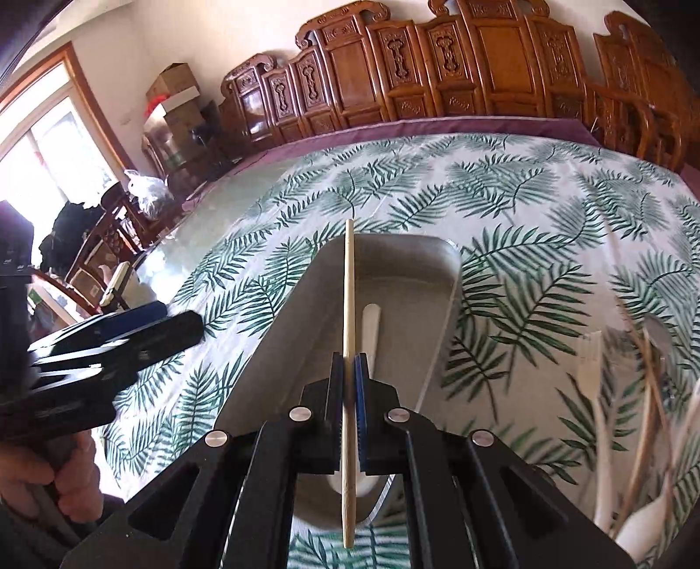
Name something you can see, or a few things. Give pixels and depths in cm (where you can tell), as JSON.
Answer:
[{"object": "pale utensil", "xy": [372, 324], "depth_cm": 22.5}, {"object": "tabletop", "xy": [206, 219], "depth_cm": 60.1}, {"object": "white fork", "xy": [589, 363]}, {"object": "metal tray", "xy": [407, 258], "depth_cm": 22.3}, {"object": "chopstick", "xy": [349, 307], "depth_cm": 14.3}]

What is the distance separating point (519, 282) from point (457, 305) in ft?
0.250

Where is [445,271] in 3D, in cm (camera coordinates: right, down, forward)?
(7.8, -1.9, 20.9)

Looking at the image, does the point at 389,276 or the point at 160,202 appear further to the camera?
the point at 160,202

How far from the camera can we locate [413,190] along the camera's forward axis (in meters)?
0.350

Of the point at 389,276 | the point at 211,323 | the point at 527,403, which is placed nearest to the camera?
the point at 527,403

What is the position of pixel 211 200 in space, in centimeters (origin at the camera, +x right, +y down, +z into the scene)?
(-41.9, -28.9, 71.0)

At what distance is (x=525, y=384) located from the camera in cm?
15.1

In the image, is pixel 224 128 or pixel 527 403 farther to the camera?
pixel 224 128

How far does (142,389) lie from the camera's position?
10.85 inches

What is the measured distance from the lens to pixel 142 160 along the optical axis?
139.7cm

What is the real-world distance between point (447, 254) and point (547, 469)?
17.2 cm

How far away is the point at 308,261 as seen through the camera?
0.317 metres

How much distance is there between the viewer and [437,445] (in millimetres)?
64

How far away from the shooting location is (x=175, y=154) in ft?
4.501

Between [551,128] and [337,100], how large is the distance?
970 mm

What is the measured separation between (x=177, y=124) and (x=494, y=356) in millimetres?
2048

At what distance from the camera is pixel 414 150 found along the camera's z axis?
448 millimetres
